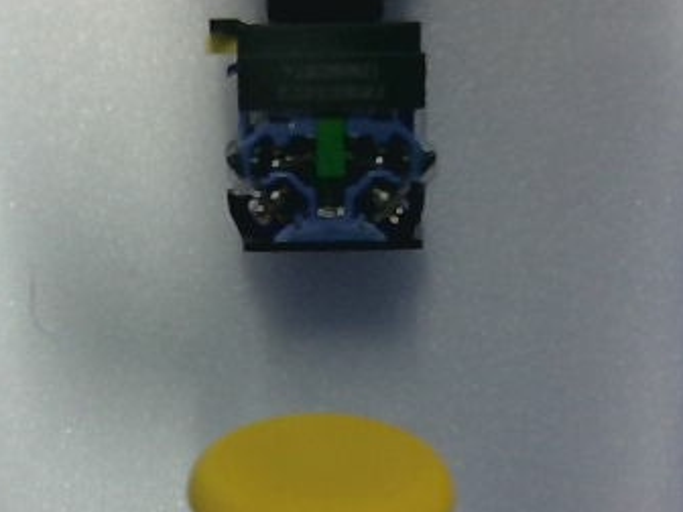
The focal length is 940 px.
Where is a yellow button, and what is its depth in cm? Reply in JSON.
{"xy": [316, 486], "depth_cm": 14.6}
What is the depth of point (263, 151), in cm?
16.5
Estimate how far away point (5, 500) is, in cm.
20.7
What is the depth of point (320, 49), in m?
0.159
